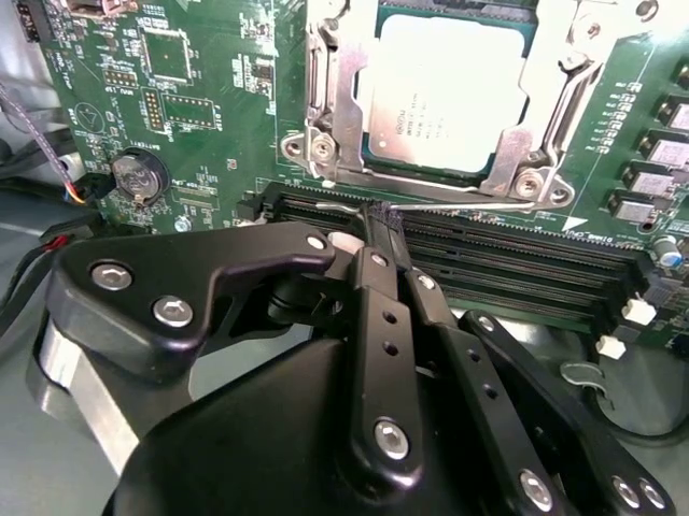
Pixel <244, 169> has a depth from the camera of 16.6cm.
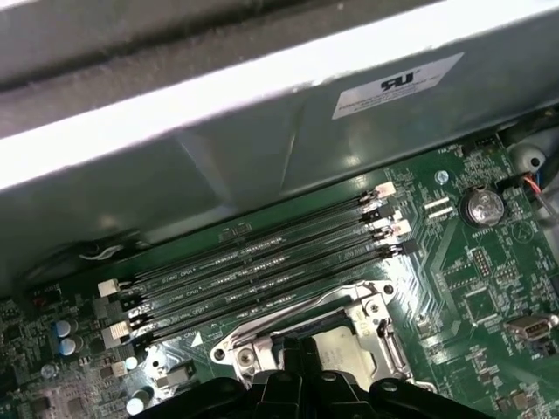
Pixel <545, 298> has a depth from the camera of 18.8cm.
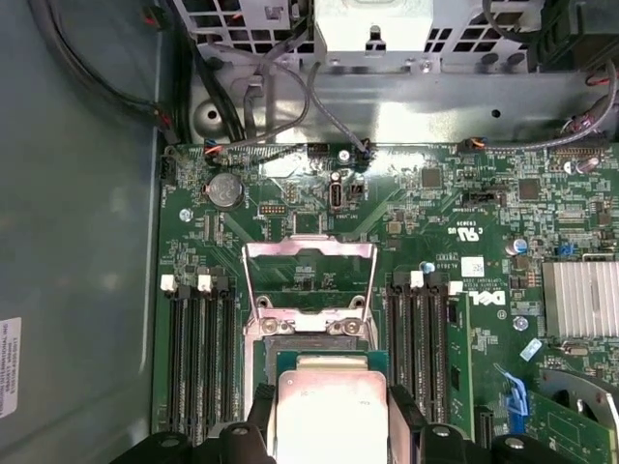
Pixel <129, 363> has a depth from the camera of 19.8cm.
